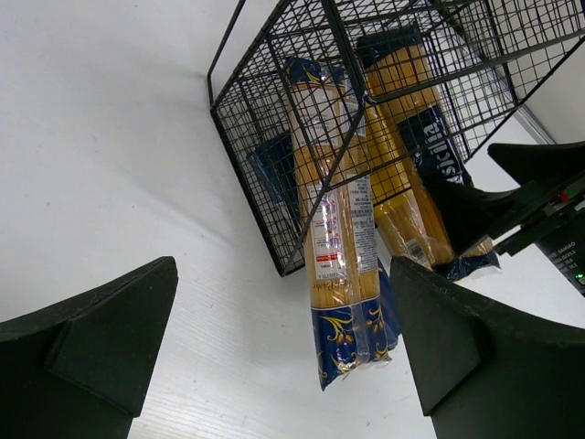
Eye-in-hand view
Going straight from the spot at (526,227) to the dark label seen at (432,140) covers 5 inches.
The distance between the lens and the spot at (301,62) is 12 inches.
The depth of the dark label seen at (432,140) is 13 inches.
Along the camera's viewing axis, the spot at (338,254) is 12 inches out.
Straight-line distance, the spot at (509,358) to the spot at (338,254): 9 inches.
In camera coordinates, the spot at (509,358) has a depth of 3 inches.
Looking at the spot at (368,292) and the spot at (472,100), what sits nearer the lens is the spot at (368,292).
